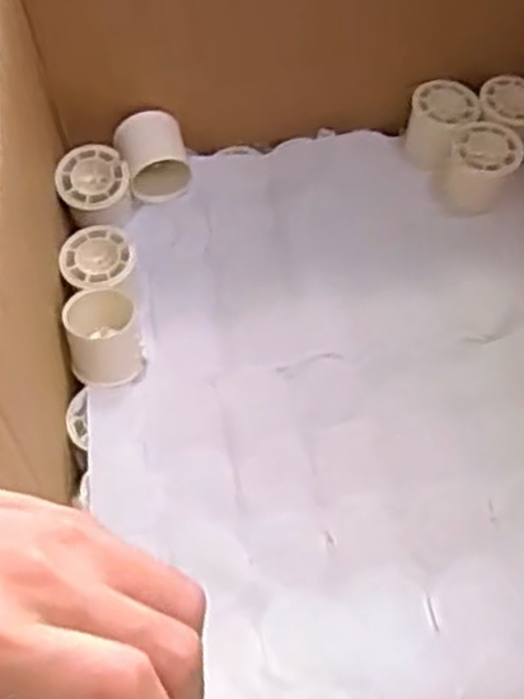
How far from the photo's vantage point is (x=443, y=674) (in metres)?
0.55

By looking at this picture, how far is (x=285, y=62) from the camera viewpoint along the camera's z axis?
709 mm

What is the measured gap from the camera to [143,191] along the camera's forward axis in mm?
729

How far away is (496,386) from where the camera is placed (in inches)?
25.03

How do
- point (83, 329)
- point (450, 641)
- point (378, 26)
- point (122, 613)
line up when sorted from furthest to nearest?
1. point (378, 26)
2. point (83, 329)
3. point (450, 641)
4. point (122, 613)

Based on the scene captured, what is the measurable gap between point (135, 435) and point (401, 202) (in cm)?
28.9

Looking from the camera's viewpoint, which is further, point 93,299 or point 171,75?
point 171,75

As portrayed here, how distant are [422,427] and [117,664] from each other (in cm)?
41.9

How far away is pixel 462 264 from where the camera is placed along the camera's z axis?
27.31 inches

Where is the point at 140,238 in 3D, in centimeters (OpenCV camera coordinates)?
(-9.4, -8.8, 70.3)

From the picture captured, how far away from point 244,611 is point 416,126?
40.4 centimetres

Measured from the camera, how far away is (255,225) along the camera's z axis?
0.72 meters

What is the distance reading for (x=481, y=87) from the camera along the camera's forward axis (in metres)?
0.74

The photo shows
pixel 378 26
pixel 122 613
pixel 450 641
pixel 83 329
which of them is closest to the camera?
pixel 122 613

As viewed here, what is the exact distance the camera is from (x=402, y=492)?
0.61 metres

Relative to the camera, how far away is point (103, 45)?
0.67 m

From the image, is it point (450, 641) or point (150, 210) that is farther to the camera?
point (150, 210)

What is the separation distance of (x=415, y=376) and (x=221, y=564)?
19.2 cm

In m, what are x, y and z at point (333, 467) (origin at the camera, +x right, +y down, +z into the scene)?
(0.051, 0.081, 0.621)

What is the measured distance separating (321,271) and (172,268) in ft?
0.38

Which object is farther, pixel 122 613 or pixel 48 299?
pixel 48 299

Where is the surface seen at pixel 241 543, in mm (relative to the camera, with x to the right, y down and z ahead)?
(-13, 128, 597)

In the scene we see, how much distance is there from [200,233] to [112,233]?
0.256 ft
